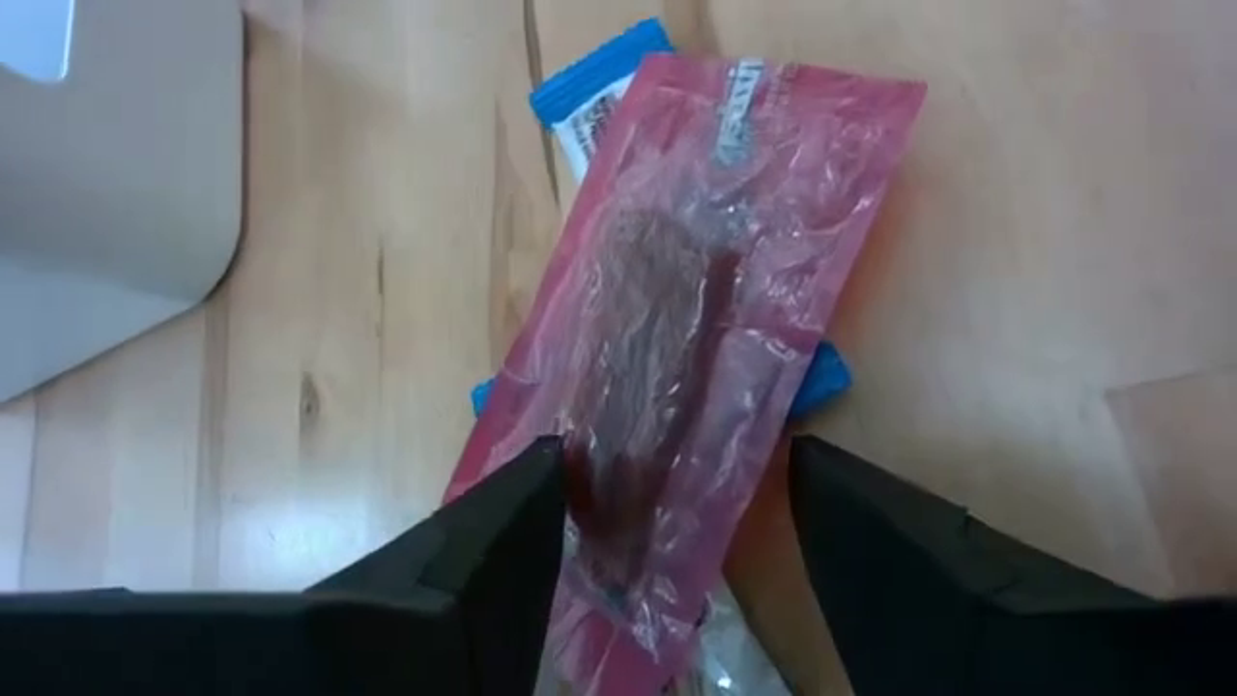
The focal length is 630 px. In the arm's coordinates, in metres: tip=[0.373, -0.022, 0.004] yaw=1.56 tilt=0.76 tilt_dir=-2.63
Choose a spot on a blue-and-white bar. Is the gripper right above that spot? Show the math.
Blue-and-white bar: pixel (588, 97)
Spot straight below the gripper: (681, 462)
Error right in the picture ~ -0.018 m
Error up in the picture ~ 0.080 m
Picture right, in the arm's axes = (cos(yaw), sin(yaw)) = (cos(1.56), sin(1.56)) = (0.011, 1.000)
Picture up, in the arm's axes = (-sin(yaw), cos(yaw)) = (-1.000, 0.011)
Move = error right * picture right + error up * picture up = -0.018 * (0.011, 1.000) + 0.080 * (-1.000, 0.011) = (-0.080, -0.017) m
New position = tip + move = (0.373, -0.022) + (-0.080, -0.017) = (0.293, -0.039) m
Length of the move = sqrt((-0.080)**2 + (-0.017)**2) = 0.082 m
Lined up (within 0.02 m)? 0.082 >= 0.02, so no
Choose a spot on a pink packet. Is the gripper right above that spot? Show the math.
Pink packet: pixel (675, 331)
Spot straight below the gripper: (681, 462)
Error right in the picture ~ 0.002 m
Error up in the picture ~ 0.022 m
Picture right, in the arm's axes = (cos(yaw), sin(yaw)) = (cos(1.56), sin(1.56)) = (0.011, 1.000)
Picture up, in the arm's axes = (-sin(yaw), cos(yaw)) = (-1.000, 0.011)
Move = error right * picture right + error up * picture up = 0.002 * (0.011, 1.000) + 0.022 * (-1.000, 0.011) = (-0.022, 0.002) m
New position = tip + move = (0.373, -0.022) + (-0.022, 0.002) = (0.351, -0.020) m
Length of the move = sqrt((-0.022)**2 + 0.002**2) = 0.022 m
Lined up (within 0.02 m)? 0.022 >= 0.02, so no
